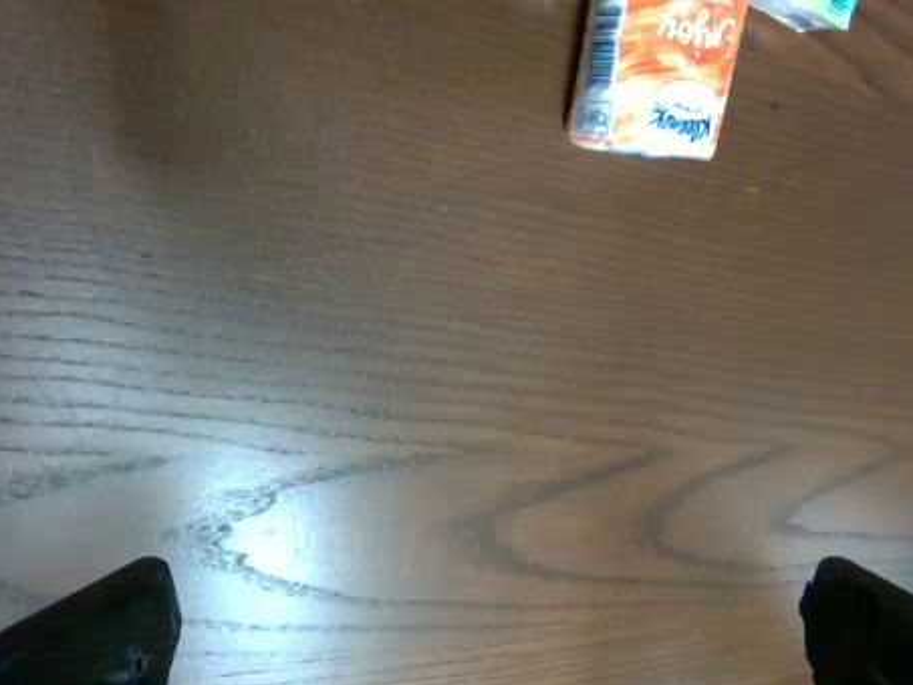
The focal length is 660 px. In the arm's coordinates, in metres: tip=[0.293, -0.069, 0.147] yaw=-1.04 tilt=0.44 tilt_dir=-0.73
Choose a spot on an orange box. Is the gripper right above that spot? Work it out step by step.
Orange box: at (662, 43)
Going straight down, the gripper lands at: (298, 324)
Error right in the picture ≈ 0.122 m
Error up in the picture ≈ 0.094 m
Picture right, in the arm's axes = (cos(yaw), sin(yaw)) = (cos(-1.04), sin(-1.04)) = (0.506, -0.862)
Picture up, in the arm's axes = (-sin(yaw), cos(yaw)) = (0.862, 0.506)
Move = error right × picture right + error up × picture up = 0.122 × (0.506, -0.862) + 0.094 × (0.862, 0.506) = (0.143, -0.058) m
Goal = tip + move = (0.293, -0.069) + (0.143, -0.058) = (0.436, -0.127) m
Distance to move = √(0.143² + (-0.058)²) = 0.154 m
Lined up (within 0.02 m)? 0.154 ≥ 0.02, so no
